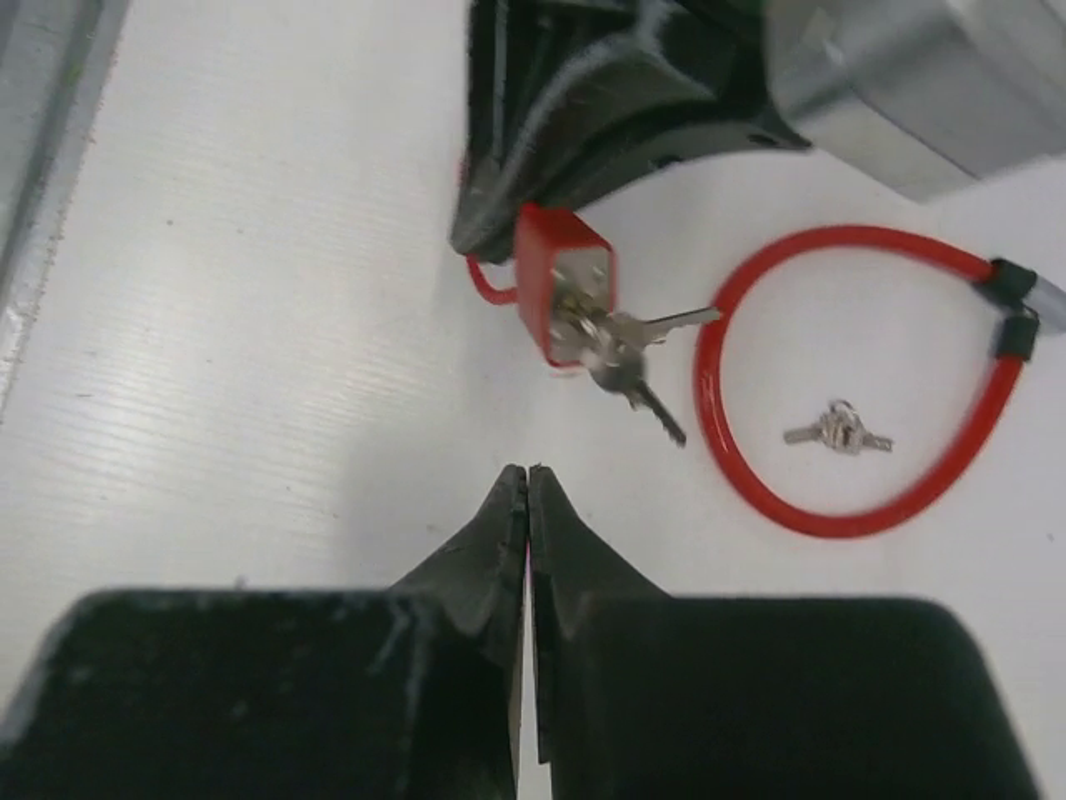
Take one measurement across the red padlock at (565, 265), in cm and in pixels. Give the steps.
Physical size ≈ 4.2 cm
Endpoints: (565, 210), (565, 367)
Apparent size = 367 − 210 = 157 px
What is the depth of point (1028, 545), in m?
0.385
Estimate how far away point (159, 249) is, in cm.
28.4
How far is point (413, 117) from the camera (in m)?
0.315
